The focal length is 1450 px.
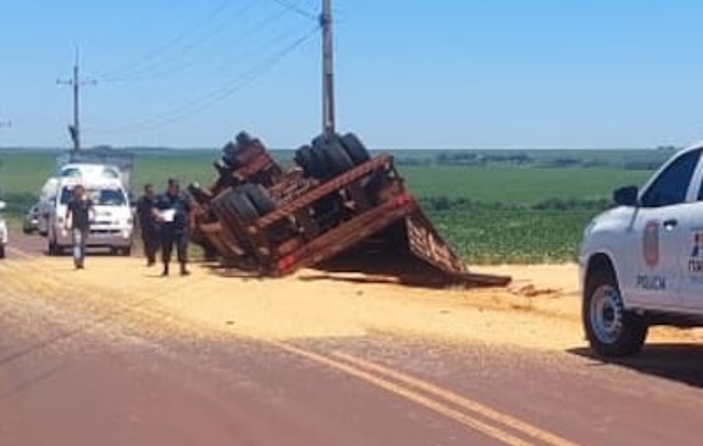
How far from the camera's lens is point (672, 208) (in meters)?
12.2

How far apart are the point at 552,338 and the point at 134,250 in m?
24.9

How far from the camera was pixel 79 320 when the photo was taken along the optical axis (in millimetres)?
18002

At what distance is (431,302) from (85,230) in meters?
10.5

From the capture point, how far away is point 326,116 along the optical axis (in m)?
34.1

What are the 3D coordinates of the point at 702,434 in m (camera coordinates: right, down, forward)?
(2.21, 1.34, 9.06)

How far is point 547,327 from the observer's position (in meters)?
16.4

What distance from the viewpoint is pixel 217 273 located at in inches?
1015

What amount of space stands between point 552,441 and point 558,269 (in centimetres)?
1909

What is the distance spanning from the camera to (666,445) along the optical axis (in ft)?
28.5

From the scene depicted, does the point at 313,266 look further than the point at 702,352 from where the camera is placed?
Yes

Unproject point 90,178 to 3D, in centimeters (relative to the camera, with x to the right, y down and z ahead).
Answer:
(-693, -120, 3925)

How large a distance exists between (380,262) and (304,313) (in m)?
6.93

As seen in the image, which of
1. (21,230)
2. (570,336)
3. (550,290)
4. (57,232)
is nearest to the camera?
(570,336)

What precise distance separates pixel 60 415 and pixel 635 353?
541 centimetres

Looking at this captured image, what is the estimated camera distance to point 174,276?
83.4 ft

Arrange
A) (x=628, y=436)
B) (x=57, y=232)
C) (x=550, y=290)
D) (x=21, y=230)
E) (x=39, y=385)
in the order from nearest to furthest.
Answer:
(x=628, y=436) < (x=39, y=385) < (x=550, y=290) < (x=57, y=232) < (x=21, y=230)

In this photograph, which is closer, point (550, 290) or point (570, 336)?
point (570, 336)

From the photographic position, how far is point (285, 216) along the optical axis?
2388 centimetres

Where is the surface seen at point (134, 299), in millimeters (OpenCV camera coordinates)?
(-3092, 1091, 21041)

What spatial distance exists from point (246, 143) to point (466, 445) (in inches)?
768

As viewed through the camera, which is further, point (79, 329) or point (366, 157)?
point (366, 157)

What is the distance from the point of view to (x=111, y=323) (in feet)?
57.5
